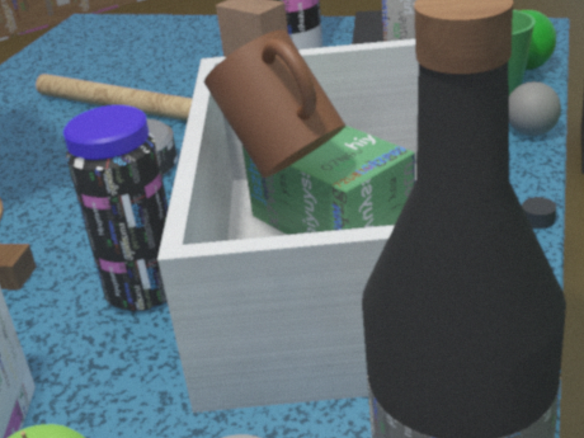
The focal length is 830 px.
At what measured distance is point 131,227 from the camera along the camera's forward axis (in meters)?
0.587

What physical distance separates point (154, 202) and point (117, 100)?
0.371 meters

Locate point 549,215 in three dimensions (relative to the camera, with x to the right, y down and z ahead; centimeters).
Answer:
(20.6, -0.3, 66.0)

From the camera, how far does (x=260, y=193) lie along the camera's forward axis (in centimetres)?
69.5

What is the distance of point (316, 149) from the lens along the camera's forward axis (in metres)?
0.662

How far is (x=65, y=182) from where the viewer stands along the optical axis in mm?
816

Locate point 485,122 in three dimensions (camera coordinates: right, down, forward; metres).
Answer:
(0.061, -0.030, 0.259)

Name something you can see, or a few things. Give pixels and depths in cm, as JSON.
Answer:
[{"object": "block", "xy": [13, 264], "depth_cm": 66.2}, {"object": "ball", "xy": [533, 109], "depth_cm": 76.5}, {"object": "cap", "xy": [540, 212], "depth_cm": 66.2}]

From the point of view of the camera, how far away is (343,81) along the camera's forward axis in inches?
28.61

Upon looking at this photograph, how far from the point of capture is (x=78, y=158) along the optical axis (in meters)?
0.568

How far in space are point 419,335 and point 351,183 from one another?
1.087 ft

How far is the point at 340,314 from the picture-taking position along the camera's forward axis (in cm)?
49.8

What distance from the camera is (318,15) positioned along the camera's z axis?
995 millimetres

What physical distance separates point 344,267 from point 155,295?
0.196 metres
